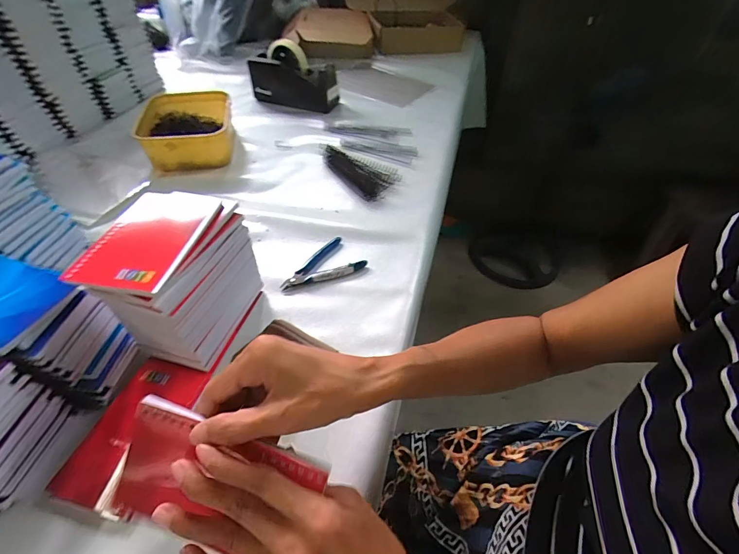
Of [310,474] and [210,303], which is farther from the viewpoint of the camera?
[210,303]

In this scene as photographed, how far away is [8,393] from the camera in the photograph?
11.63 inches

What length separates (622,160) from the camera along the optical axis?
4.685 ft

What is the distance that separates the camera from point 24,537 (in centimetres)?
29.5

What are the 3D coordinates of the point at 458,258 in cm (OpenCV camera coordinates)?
(44.1, -9.3, 180.3)

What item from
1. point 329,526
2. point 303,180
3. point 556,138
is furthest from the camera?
point 556,138

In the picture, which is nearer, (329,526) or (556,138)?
(329,526)

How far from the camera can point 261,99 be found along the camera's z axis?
0.895 m

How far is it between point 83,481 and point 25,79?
739 millimetres

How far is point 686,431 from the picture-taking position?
0.200 m

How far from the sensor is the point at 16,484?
0.314 metres

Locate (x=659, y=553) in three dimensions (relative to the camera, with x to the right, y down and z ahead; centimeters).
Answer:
(16.0, 15.2, 20.0)

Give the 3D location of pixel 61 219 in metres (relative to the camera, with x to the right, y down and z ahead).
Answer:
(-0.386, -0.072, 0.455)

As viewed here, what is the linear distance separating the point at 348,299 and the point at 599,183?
58.27 inches

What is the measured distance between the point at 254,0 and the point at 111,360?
121.2 centimetres

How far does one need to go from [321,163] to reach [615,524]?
0.643 meters

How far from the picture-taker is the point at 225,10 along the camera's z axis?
1.049m

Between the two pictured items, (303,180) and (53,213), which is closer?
(53,213)

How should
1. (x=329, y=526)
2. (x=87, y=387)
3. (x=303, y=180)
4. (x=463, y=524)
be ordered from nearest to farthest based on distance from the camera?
(x=329, y=526)
(x=87, y=387)
(x=463, y=524)
(x=303, y=180)

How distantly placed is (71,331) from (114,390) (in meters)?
0.077

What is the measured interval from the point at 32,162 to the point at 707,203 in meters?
2.297

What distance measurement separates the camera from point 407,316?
0.456 meters

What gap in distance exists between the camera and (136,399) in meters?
0.370
